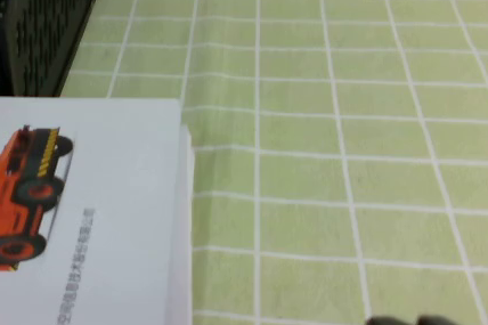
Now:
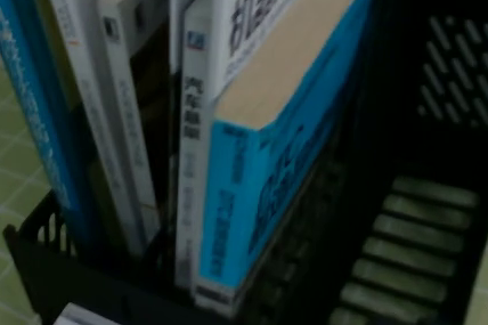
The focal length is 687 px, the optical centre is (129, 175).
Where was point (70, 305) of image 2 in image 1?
out of view
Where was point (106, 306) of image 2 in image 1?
out of view
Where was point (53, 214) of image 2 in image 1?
out of view
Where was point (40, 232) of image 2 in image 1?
out of view
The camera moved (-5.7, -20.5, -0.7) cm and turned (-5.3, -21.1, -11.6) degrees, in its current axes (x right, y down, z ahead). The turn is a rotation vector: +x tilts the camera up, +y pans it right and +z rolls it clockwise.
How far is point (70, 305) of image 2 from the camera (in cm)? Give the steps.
In image 1: out of view, so can't triangulate
Depth ≈ 44.2 cm
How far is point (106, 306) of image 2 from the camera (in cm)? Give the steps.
In image 1: out of view, so can't triangulate
Depth ≈ 41.6 cm
